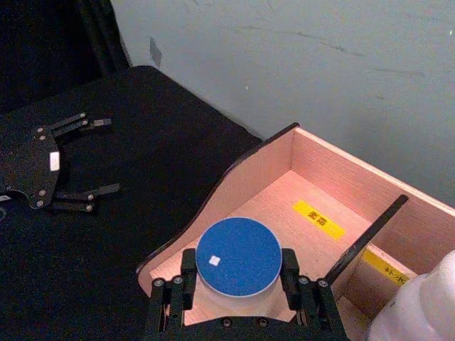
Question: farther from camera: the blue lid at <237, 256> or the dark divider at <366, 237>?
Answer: The farther one is the dark divider.

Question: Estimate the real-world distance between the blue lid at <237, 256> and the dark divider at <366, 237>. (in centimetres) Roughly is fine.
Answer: It's about 9 centimetres.

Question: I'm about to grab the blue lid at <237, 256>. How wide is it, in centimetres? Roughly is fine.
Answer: 5 centimetres

